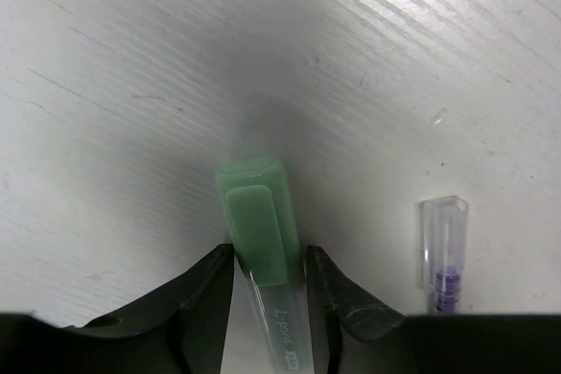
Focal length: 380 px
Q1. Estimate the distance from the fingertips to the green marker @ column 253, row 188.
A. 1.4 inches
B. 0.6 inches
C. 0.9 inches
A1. A. 1.4 inches

